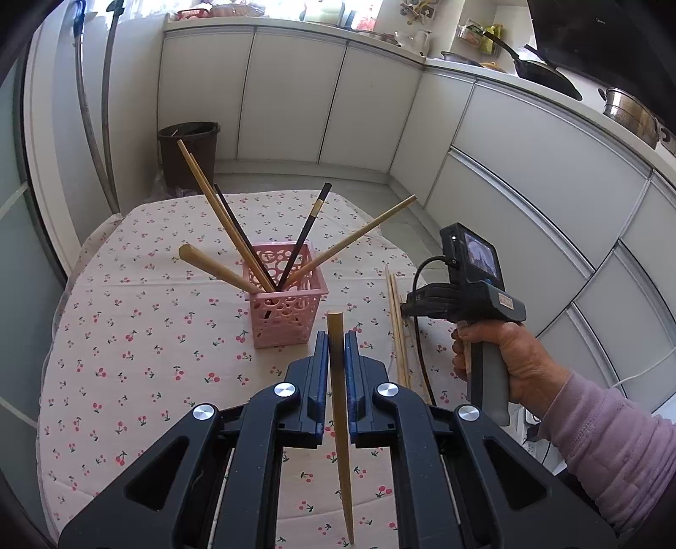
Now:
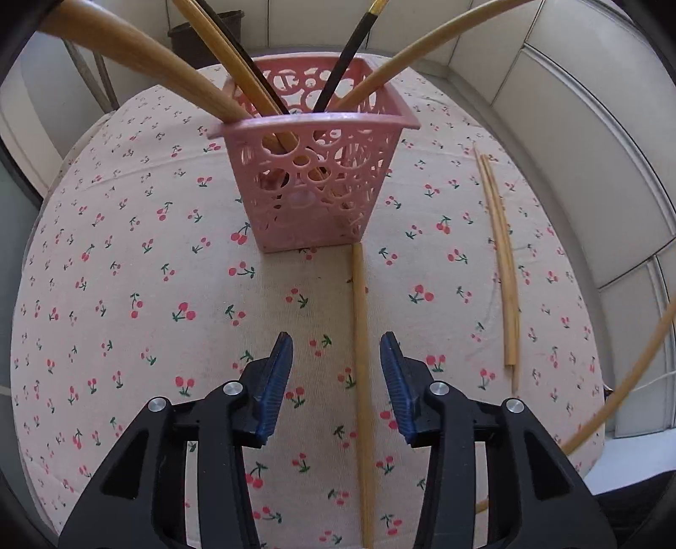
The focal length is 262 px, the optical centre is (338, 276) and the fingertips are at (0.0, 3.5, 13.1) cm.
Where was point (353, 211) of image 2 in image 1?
[303, 327]
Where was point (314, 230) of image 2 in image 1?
[283, 337]
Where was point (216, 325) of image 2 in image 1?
[232, 385]
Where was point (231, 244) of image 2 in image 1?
[236, 342]
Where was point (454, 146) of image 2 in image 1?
[371, 271]
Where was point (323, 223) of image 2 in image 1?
[288, 333]
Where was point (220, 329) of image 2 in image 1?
[234, 387]
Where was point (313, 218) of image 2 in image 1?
[283, 331]
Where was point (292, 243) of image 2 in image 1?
[272, 343]
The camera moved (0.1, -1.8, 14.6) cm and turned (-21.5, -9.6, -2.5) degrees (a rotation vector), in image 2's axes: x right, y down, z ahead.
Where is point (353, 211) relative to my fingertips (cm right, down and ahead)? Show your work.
Match in image 1: (303, 327)
Lens distortion: too large to triangulate
Depth by eye: about 13.7 cm
Right of the camera = (x - centre x) * depth / focal length = (353 - 338) * 13.7 / 262 = 0.8 cm
Down from the camera = (y - centre y) * depth / focal length = (211 - 276) * 13.7 / 262 = -3.4 cm
Offset = (right, down, depth) - fingertips = (0.8, -3.4, 13.7) - (0.0, 3.5, 13.1) = (0.8, -6.9, 0.6) cm
Between the fingers? no
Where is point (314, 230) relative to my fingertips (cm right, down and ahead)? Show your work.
Match in image 1: (283, 337)
Lens distortion: too large to triangulate
Depth by eye: about 14.9 cm
Right of the camera = (x - centre x) * depth / focal length = (314 - 338) * 14.9 / 262 = -1.4 cm
Down from the camera = (y - centre y) * depth / focal length = (230 - 276) * 14.9 / 262 = -2.6 cm
Offset = (right, down, depth) - fingertips = (-1.4, -2.6, 14.9) - (0.0, 3.5, 13.1) = (-1.4, -6.1, 1.8) cm
Between the fingers? no
